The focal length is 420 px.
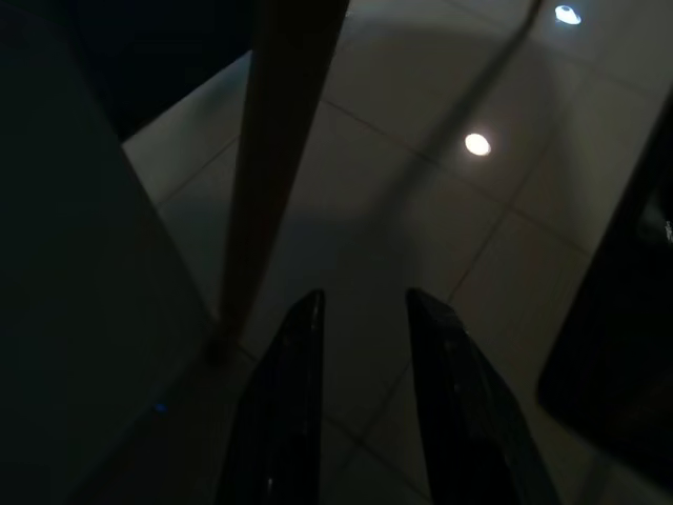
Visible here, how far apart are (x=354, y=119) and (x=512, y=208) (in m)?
0.409

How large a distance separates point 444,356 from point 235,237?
35.8 cm

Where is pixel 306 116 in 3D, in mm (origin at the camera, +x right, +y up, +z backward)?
(-24, 97, -298)

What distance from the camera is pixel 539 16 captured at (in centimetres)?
119.7

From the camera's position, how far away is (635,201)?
3.043 feet

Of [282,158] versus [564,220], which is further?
[564,220]

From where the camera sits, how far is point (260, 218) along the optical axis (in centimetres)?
38.3

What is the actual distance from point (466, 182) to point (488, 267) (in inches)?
7.95

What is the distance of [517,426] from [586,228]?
0.971 meters

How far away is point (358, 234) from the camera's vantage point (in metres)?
0.860

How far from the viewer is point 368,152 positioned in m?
0.940

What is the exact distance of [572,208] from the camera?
3.004 feet

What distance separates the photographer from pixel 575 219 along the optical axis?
905 millimetres

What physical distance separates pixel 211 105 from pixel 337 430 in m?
0.752

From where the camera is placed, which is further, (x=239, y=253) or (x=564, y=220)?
(x=564, y=220)

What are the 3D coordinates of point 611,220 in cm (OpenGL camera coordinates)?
(59.5, 7.1, -90.7)

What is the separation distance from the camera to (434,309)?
0.316 ft

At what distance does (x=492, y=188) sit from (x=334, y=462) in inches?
25.32

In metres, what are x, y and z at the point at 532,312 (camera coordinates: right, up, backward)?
(0.379, -0.118, -0.818)

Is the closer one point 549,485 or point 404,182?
point 549,485

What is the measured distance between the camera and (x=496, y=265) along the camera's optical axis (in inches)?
33.61

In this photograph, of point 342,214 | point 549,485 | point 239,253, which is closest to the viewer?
point 549,485

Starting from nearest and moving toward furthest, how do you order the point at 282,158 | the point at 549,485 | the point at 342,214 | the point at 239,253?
1. the point at 549,485
2. the point at 282,158
3. the point at 239,253
4. the point at 342,214
